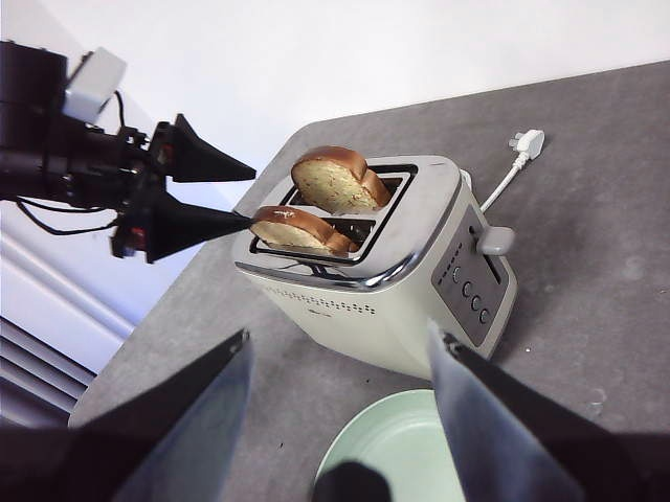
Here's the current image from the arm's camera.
If pixel rows were numbered from the bottom of the photo upward, which of the toaster at (429, 260) or the bread at (333, 178) would sit on a higher-numbered row?
Answer:
The bread.
On which side of the toaster at (429, 260), left or right as the camera sees it, should a brace go so it doesn't tip when the gripper pushes it sideways?
Answer:
Right.
